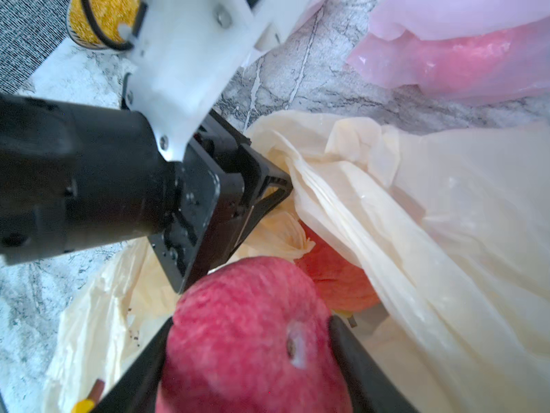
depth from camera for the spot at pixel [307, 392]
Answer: 0.069 metres, roughly.
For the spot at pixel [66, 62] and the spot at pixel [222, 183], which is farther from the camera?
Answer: The spot at pixel [66, 62] is further.
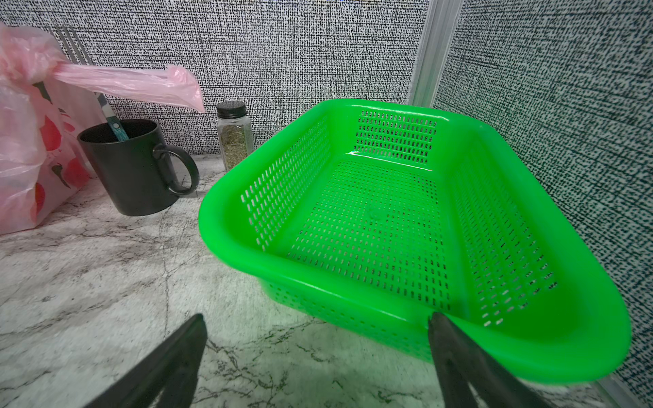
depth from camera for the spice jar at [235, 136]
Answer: 0.355 metres, roughly.
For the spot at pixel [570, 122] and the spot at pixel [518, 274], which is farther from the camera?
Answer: The spot at pixel [570, 122] is further.
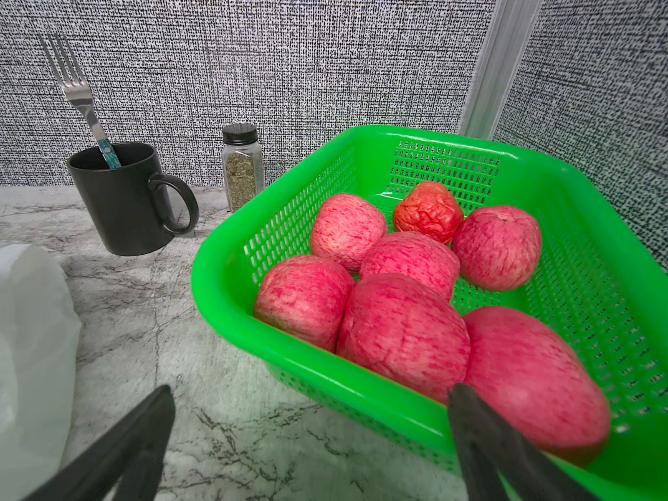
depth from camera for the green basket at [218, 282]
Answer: 0.154 metres, roughly.
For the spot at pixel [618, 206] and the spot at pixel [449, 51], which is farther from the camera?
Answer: The spot at pixel [449, 51] is further.
